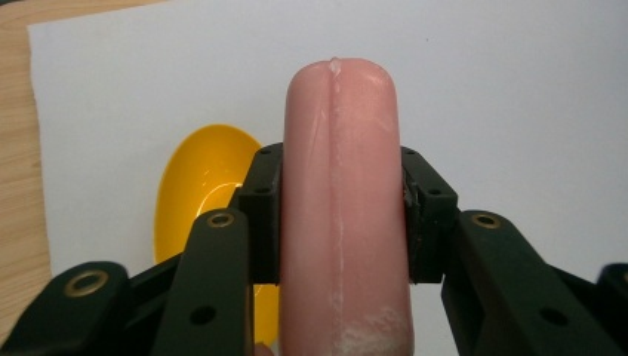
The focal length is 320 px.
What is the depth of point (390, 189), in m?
0.083
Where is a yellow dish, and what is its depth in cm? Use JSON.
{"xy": [206, 171], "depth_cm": 19.9}
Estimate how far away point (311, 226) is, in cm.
7.9
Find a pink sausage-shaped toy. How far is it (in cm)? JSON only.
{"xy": [345, 316], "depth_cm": 7.1}
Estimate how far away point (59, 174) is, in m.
0.229
